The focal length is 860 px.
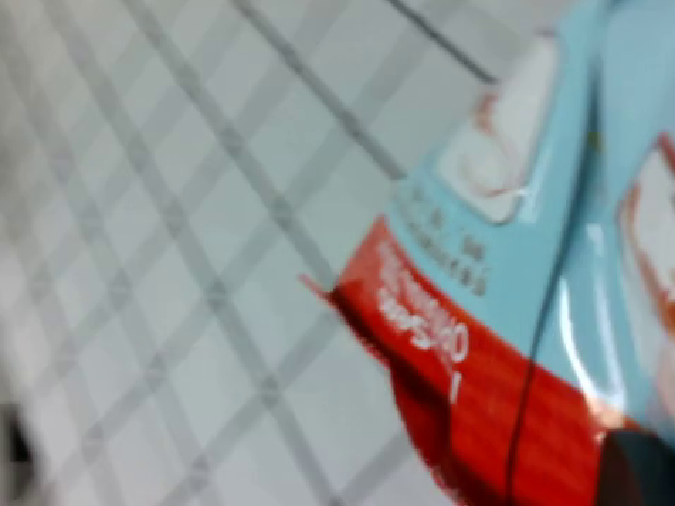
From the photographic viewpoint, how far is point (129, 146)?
0.373 m

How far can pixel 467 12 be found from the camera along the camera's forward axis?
0.271 meters

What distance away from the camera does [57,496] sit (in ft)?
1.091

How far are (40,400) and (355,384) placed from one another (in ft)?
0.547

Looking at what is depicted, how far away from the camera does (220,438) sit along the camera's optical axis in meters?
0.285

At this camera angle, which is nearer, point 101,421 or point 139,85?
point 101,421

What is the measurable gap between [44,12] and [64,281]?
172 mm

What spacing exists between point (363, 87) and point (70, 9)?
22.4 cm

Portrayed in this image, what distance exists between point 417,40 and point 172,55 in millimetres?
134

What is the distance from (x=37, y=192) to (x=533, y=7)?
0.853 feet

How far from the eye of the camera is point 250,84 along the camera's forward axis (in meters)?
0.332

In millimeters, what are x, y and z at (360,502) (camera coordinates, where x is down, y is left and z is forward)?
(70, -7, 242)

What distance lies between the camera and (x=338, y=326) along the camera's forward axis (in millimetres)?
267

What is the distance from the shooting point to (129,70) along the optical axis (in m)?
0.392

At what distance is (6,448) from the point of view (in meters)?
0.366

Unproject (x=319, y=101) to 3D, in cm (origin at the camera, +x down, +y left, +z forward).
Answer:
(-5.4, 0.6, 30.4)

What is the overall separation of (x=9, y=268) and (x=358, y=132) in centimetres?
20.9

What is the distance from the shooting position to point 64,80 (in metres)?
0.429

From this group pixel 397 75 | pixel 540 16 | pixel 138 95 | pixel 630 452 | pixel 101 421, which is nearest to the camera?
pixel 630 452

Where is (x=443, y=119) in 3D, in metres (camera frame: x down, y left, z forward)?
(-0.041, -0.032, 0.264)

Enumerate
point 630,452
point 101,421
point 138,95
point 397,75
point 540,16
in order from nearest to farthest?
point 630,452
point 540,16
point 397,75
point 101,421
point 138,95

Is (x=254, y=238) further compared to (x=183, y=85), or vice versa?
(x=183, y=85)
